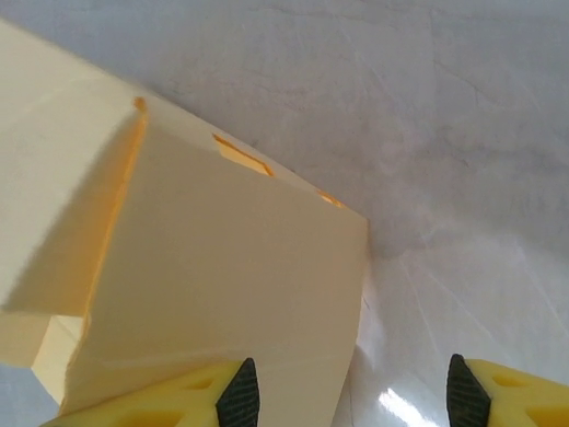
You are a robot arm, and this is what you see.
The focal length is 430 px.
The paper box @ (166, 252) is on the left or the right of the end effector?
Left.
